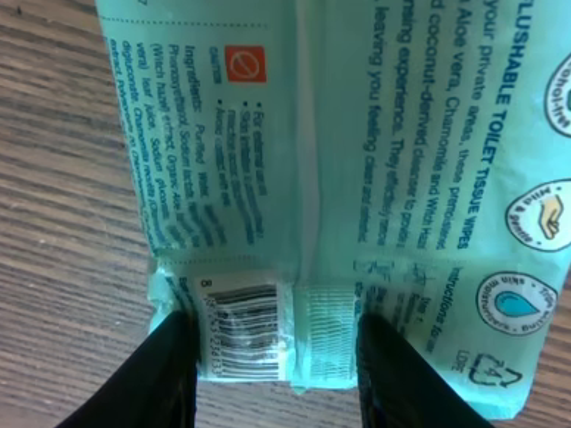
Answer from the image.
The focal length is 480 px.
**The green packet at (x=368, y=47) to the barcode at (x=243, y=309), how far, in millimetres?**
about 53mm

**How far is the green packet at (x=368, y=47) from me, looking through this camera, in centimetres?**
about 6.6cm

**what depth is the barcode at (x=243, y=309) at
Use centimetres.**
about 8.9cm

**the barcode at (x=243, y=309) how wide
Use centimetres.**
about 1.3cm

